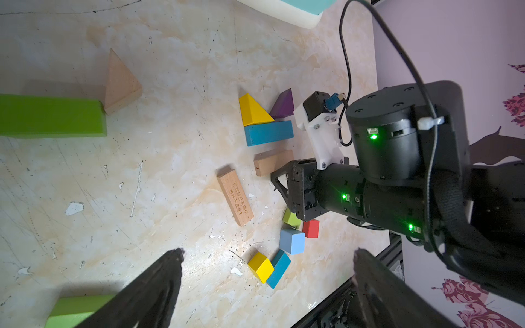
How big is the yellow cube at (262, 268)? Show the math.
True size ~ 3.5 cm
Edges: (252, 258), (269, 275)
Size in pixels = sqrt((269 - 252)**2 + (275 - 258)**2) = 24 px
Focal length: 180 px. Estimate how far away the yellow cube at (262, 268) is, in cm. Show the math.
Distance from the camera = focal length * true size / size in pixels = 180 * 3.5 / 24 = 26.2 cm
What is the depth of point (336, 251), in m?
0.413
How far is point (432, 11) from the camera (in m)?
0.491
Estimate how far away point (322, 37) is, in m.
0.413
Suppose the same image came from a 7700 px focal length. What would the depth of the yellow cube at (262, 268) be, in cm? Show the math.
Distance from the camera = focal length * true size / size in pixels = 7700 * 3.5 / 24 = 1122.9 cm
